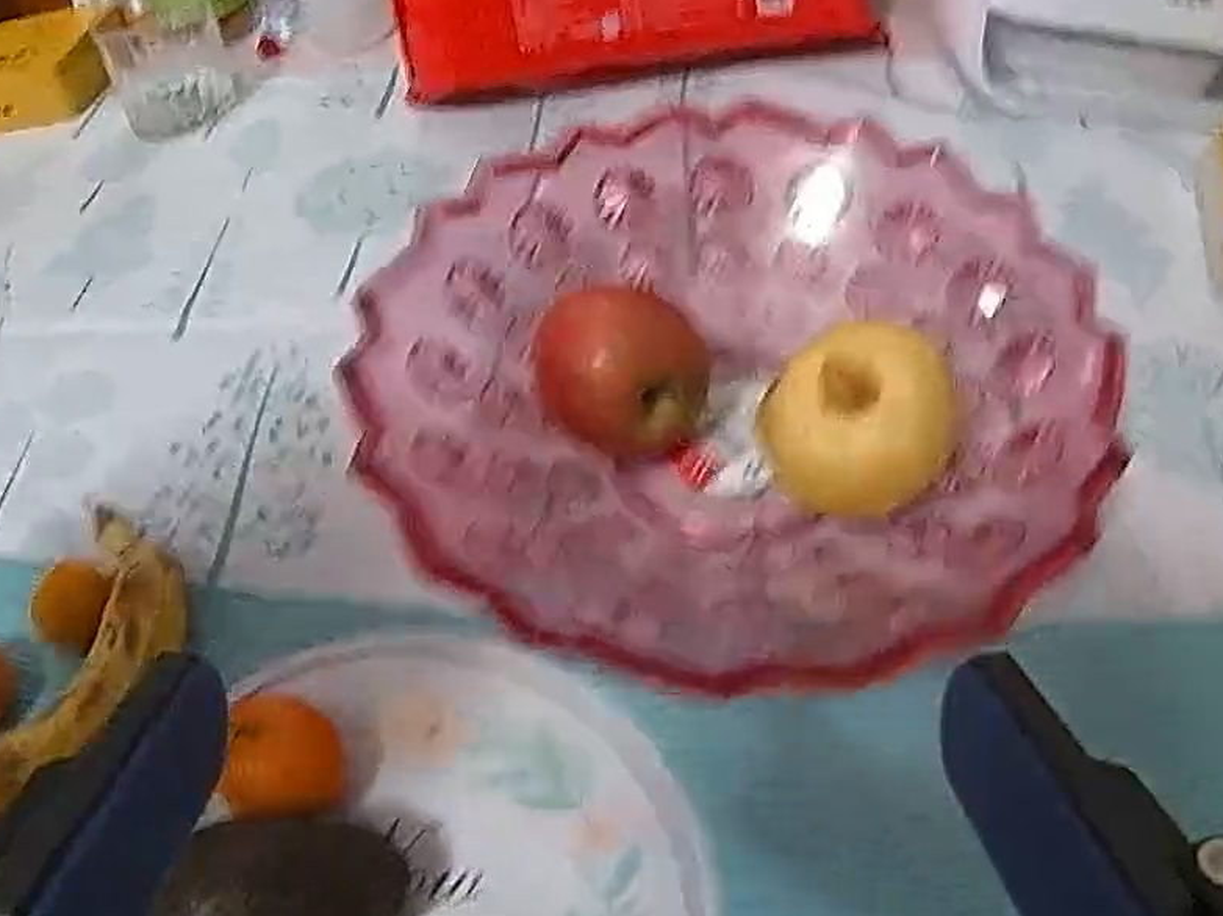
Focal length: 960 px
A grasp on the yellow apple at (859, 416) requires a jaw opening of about 0.071 m.
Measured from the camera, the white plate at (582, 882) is 0.270 m away.
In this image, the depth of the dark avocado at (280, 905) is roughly 0.225 m.
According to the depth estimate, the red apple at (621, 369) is 0.332 m from the camera.
